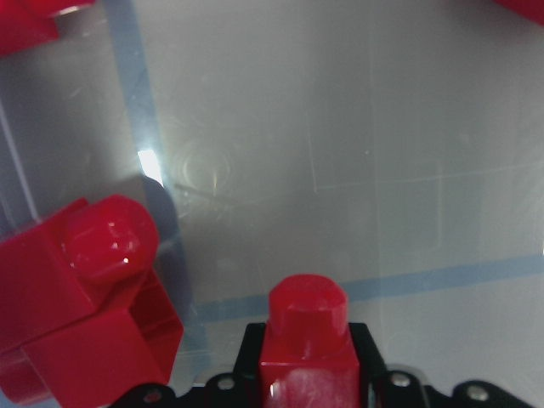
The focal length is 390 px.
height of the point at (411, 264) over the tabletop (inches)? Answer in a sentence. Relative to the tabletop, the height of the point at (411, 264) is 0.0 in.
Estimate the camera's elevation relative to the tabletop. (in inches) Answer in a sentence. The lens's height over the tabletop is 5.8 in.
